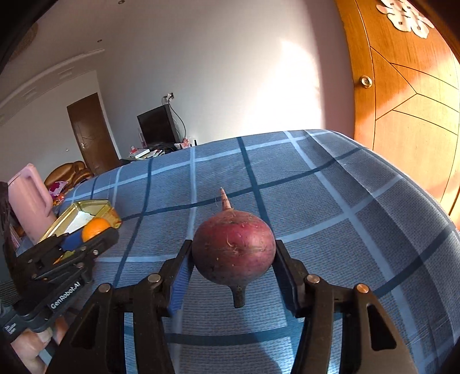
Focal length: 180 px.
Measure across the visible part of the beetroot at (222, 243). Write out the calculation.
True size ≈ 4.8 cm
Endpoints: (198, 227), (265, 272)
Size in pixels = √((265 − 198)² + (272 − 227)²) = 81 px
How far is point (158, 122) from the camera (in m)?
1.69
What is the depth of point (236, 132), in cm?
137.7
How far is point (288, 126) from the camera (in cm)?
108.6
